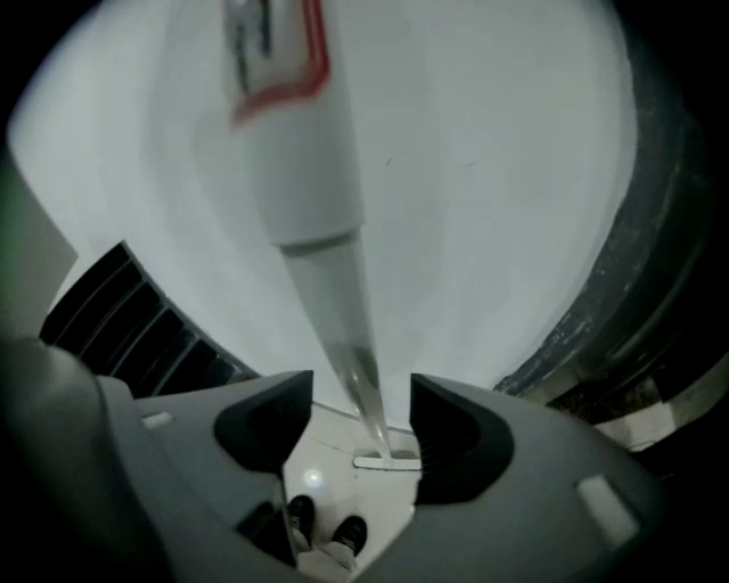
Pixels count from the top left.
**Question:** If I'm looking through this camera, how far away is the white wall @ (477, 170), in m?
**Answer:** 0.067 m.

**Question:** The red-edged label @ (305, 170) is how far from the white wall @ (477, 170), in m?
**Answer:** Just about 0.088 m.

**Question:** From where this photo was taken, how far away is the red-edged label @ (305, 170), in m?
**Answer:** Roughly 0.077 m.

